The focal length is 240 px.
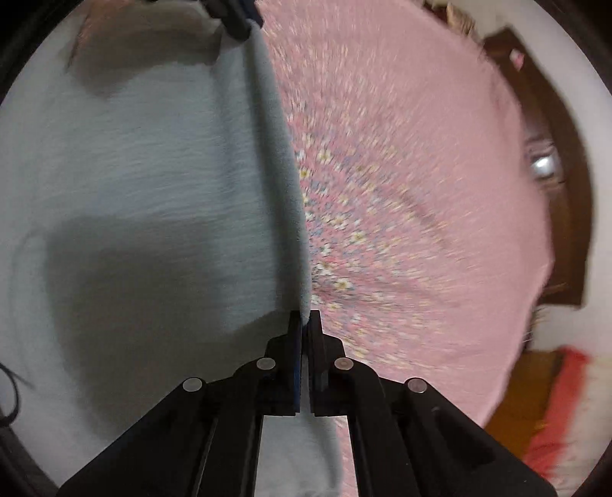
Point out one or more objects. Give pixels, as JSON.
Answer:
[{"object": "pants", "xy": [134, 172]}, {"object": "dark headboard", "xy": [565, 172]}, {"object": "bedspread", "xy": [420, 172]}]

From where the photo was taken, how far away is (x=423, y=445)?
0.043 m

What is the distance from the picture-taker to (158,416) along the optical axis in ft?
0.164

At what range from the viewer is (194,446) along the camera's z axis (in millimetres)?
42
